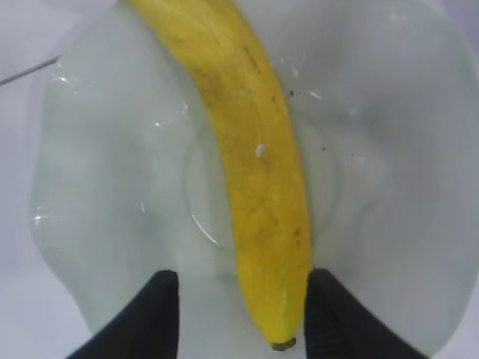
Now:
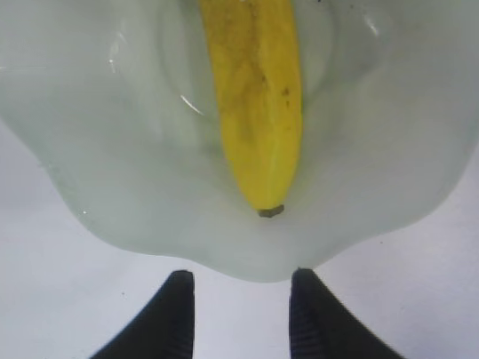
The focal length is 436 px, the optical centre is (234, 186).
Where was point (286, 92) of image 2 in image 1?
[297, 233]
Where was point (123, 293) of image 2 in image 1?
out of view
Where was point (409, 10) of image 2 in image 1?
[403, 159]
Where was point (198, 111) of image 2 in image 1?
[215, 242]
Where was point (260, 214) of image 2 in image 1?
[273, 347]
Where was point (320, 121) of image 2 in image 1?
[328, 254]
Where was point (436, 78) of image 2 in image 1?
[432, 218]
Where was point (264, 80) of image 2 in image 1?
[277, 223]
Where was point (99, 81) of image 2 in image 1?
[127, 214]
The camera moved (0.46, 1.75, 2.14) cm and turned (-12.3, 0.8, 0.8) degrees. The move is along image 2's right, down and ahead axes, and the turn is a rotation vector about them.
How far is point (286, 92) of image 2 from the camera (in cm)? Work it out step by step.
In image 1: (297, 233)
Lens distortion: small
With the camera's turn undone = (297, 233) rotated by (12.3, -0.8, -0.8) degrees = (291, 138)
Parallax in y = 138 - 92 = 46 px
Pixels from centre = 138 - 186 = -48 px
Depth = (focal length * move down - pixels from centre * move ahead) / parallax = (436 * 1.75 - (-48) * 2.14) / 46 = (763 - (-102.72)) / 46 = 865.72 / 46 = 18.8 cm
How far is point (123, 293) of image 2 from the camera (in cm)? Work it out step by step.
In image 1: out of view, so can't triangulate
Depth ≈ 24.1 cm
